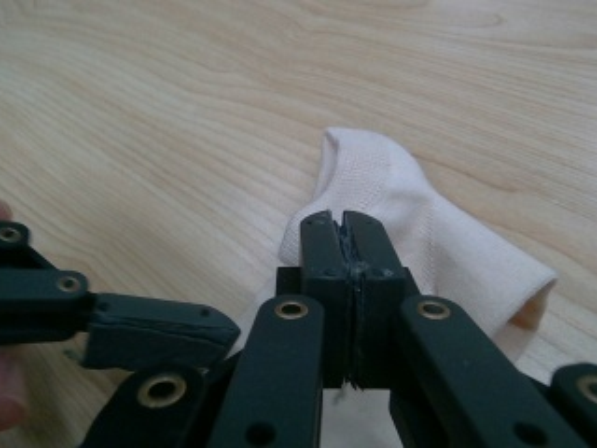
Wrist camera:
Taking 10 inches as the threshold, is the spot at pixel [53, 430] beyond it from the camera? Yes or no?

no

Tell me the distance between the camera and the spot at pixel [204, 236]. Use inches.

~6.5 inches

distance camera the spot at pixel [23, 183]
Use inches.

~8.2 inches

Is the spot at pixel [551, 154] located more distant from the camera compared to the spot at pixel [430, 245]? Yes or no?

yes

Please report how much more distance separates the camera from the spot at pixel [508, 21] than from the spot at pixel [583, 159]. Use inches.

~2.0 inches

